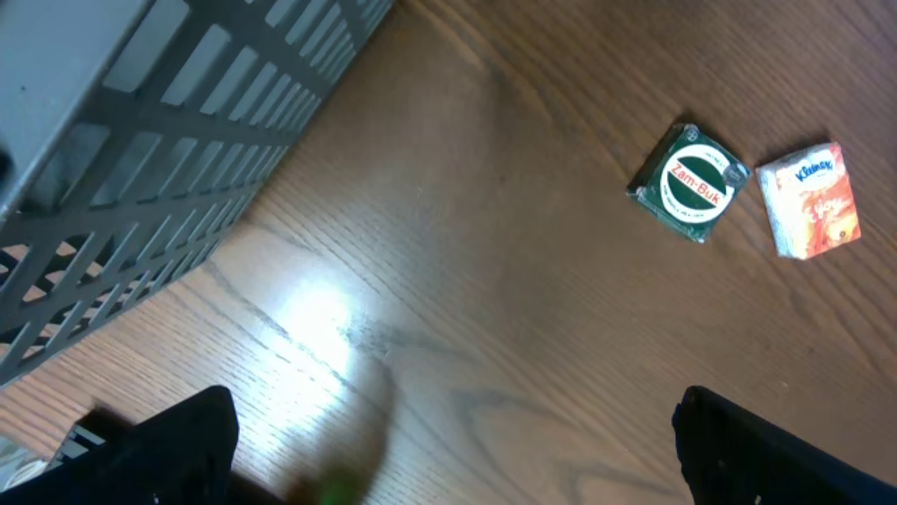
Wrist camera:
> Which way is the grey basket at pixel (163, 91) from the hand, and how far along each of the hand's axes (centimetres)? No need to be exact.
8 left; 6 up; 6 forward
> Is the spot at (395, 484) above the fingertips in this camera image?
no
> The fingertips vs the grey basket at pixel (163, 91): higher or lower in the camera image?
lower
